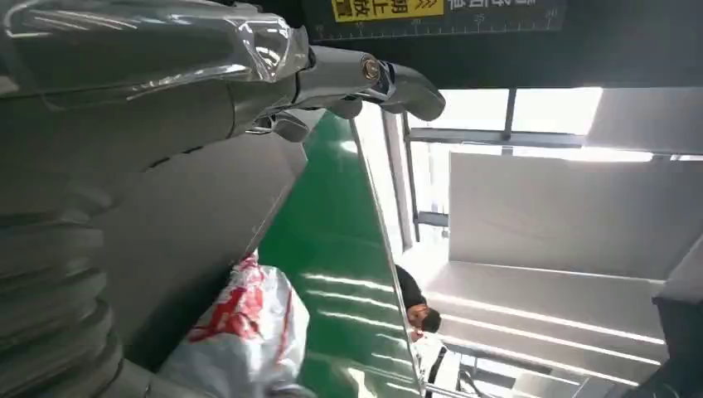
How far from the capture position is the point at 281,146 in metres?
0.500
